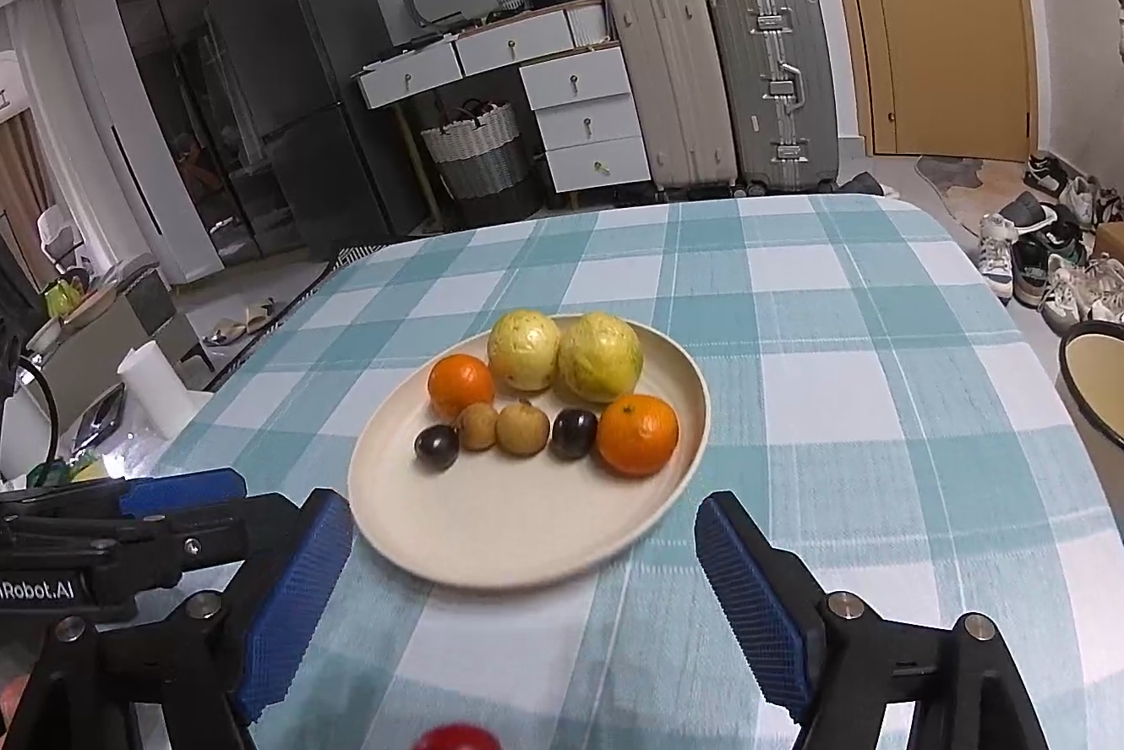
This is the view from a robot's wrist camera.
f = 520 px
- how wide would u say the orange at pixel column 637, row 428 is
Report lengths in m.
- 0.037 metres
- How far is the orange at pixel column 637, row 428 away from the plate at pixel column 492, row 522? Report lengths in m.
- 0.086 metres
